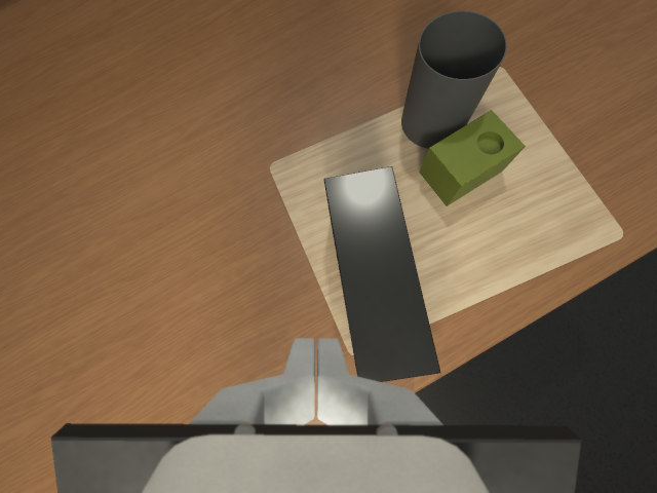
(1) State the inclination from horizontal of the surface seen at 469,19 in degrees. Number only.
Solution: 90
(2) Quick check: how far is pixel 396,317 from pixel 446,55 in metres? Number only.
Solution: 0.30
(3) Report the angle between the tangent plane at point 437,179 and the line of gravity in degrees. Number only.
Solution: 0
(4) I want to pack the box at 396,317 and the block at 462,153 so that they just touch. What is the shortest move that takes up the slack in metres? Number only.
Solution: 0.07
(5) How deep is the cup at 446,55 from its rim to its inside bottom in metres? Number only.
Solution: 0.11
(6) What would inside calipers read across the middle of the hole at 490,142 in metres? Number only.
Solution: 0.03
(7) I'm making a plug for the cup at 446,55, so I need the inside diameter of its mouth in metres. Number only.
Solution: 0.08
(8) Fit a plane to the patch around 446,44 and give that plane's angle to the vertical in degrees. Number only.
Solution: 0
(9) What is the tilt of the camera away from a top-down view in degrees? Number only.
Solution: 15
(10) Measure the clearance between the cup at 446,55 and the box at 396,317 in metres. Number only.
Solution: 0.10
